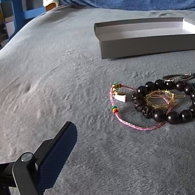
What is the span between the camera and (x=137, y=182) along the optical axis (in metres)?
0.116

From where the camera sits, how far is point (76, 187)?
0.122 m

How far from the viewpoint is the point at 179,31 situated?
1.317 ft

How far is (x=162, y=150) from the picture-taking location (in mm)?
135

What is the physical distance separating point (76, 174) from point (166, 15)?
27.60 inches

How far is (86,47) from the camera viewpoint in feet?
1.222

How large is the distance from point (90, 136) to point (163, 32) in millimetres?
382

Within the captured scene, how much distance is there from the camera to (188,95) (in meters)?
0.188

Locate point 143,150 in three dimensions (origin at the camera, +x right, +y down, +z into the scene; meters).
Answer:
(0.040, 0.050, 0.140)

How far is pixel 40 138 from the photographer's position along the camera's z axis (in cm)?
17.2

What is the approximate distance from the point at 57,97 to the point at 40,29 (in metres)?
0.464

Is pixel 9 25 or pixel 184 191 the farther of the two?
pixel 9 25

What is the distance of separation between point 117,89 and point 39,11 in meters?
1.831

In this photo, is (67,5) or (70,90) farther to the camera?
(67,5)

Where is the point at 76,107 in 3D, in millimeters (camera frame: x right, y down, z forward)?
(-27, 12, 207)

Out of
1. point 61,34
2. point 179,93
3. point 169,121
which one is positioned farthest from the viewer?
point 61,34

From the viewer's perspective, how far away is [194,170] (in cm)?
10.9
